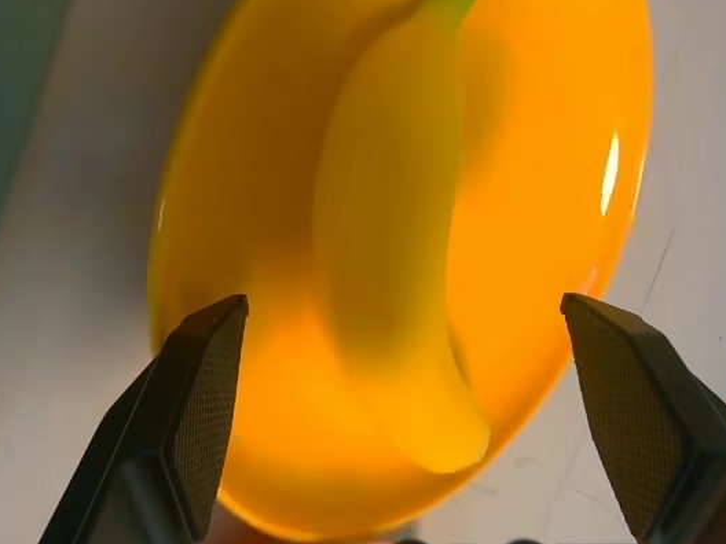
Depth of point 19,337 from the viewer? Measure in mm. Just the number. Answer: 124
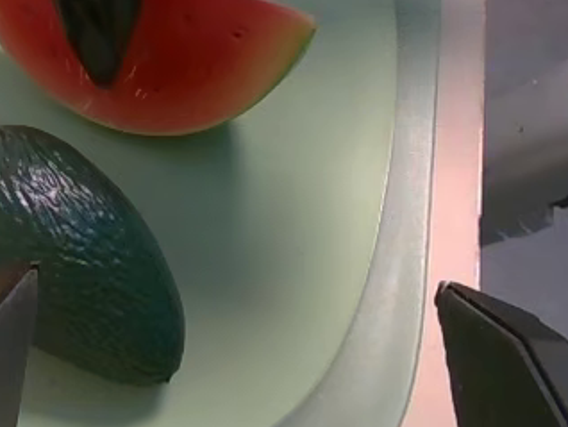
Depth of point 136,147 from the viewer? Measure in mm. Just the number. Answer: 252
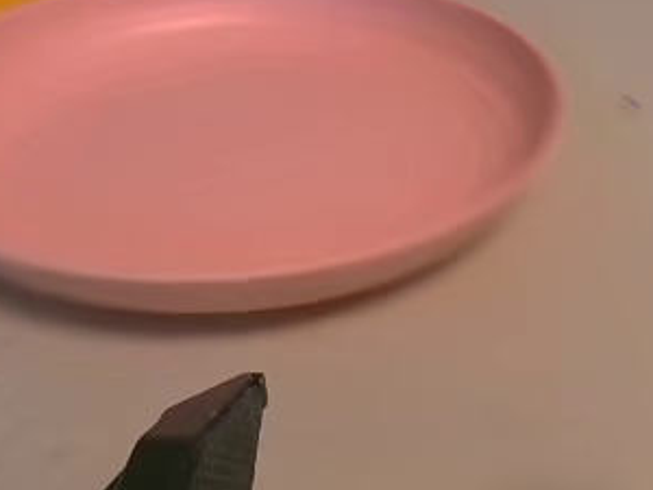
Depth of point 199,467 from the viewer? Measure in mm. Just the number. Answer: 99
